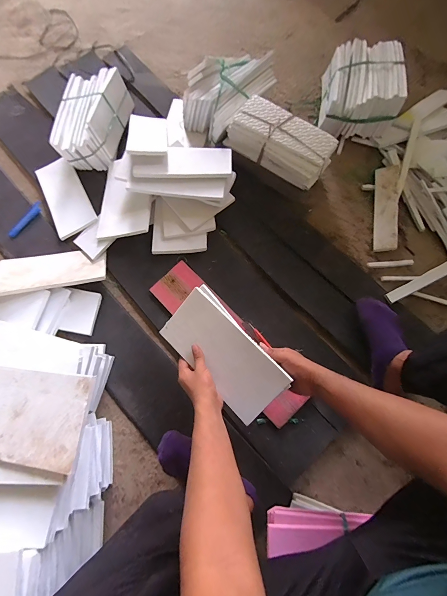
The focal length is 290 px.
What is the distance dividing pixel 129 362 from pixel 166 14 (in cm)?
133.1

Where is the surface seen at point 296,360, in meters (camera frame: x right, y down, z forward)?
(0.143, 0.123, 0.569)

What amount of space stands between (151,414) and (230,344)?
0.27 metres

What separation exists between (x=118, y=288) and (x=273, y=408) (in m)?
0.53

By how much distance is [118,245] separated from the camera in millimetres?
804

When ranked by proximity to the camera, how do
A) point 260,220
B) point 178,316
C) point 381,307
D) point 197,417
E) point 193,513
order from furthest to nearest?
1. point 260,220
2. point 381,307
3. point 178,316
4. point 197,417
5. point 193,513

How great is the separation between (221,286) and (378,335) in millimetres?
415

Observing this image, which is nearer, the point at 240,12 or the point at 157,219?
the point at 157,219

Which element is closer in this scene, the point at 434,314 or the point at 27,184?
the point at 434,314

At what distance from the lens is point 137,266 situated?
2.629ft

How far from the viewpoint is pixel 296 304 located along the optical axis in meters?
0.77

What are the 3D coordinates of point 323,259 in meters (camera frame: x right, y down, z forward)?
(0.278, -0.106, 0.805)

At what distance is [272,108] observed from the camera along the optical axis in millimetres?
819

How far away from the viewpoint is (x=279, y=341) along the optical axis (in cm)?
77.1

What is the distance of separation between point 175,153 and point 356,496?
3.155 feet

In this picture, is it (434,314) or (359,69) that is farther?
(359,69)

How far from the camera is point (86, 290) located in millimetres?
795

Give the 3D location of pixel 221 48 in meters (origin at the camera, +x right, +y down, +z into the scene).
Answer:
(-0.009, -0.964, 1.121)

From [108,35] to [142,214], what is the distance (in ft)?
2.73

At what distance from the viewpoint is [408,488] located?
0.44 m

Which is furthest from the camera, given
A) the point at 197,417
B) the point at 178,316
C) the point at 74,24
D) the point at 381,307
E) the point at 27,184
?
the point at 74,24

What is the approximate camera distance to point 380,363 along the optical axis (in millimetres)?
693

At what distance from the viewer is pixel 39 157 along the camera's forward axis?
3.128ft
